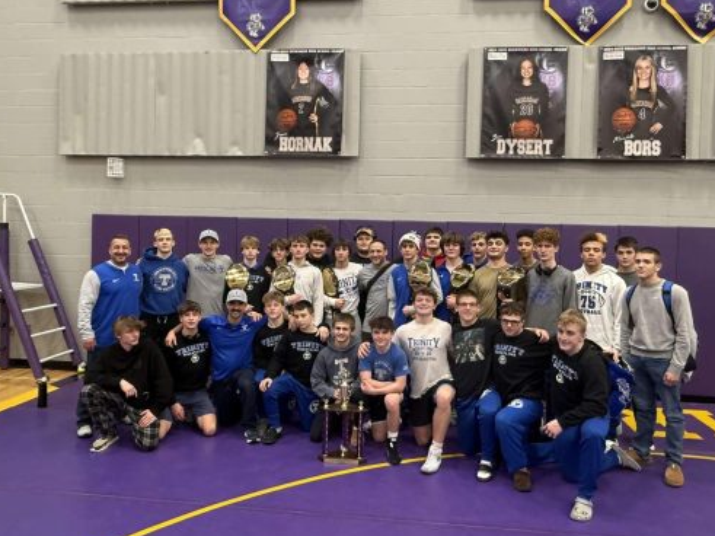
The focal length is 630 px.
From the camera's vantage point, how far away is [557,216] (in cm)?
705

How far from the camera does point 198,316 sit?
5.53m

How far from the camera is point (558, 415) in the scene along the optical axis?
4.40 m

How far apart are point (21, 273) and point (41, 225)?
2.24 feet

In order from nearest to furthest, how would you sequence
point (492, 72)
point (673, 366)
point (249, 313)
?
point (673, 366) → point (249, 313) → point (492, 72)

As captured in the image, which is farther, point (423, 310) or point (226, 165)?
point (226, 165)

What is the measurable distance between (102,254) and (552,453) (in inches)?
225

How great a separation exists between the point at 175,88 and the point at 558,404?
18.9ft

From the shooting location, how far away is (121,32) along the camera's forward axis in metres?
7.80

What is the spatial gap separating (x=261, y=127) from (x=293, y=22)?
131 centimetres

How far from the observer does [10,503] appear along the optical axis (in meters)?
4.10

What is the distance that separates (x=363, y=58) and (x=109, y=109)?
3.20 m

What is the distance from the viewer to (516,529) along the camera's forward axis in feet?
12.3

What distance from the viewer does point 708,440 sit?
17.9 feet

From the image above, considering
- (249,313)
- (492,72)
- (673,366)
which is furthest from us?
(492,72)

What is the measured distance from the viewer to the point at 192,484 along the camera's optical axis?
4369 mm

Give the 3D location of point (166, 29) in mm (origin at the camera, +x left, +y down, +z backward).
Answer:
(2345, -2932, -7702)

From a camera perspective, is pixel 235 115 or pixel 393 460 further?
pixel 235 115

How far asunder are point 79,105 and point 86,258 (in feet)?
6.24

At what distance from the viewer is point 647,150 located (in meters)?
6.76

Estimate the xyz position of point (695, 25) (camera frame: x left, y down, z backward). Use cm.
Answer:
(-367, -263, -664)

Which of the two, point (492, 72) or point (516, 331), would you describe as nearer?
point (516, 331)

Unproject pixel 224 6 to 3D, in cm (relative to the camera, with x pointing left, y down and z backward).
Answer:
(158, -312, -744)
